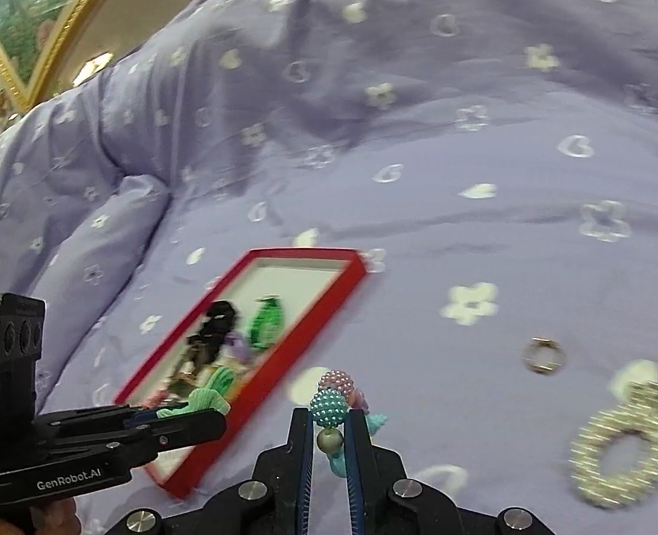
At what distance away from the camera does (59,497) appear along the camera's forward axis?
0.103m

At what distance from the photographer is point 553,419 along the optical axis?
6.62 inches

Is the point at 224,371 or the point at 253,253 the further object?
the point at 253,253

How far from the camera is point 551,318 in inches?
8.65

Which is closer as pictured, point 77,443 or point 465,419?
point 77,443

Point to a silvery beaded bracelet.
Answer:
[625, 446]

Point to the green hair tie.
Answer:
(204, 395)

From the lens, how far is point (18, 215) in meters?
0.687

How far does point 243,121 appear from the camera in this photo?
615mm

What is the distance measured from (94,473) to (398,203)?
39.2 centimetres

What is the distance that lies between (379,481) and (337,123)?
21.50 inches

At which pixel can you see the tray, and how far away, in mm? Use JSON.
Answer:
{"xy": [270, 369], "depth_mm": 296}

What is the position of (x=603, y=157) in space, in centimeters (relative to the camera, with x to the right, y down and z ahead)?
(29.8, -13.5, 30.5)

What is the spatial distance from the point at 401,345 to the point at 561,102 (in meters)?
0.382

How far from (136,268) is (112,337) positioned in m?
0.234

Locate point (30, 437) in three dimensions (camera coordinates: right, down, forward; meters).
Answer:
(-0.167, 0.085, 0.135)

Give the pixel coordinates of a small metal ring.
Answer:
(542, 358)

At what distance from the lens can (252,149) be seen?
2.063 feet

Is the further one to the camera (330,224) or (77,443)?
(330,224)

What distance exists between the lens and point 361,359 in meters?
0.281

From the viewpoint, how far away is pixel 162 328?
1.664 ft

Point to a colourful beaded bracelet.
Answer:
[335,401]
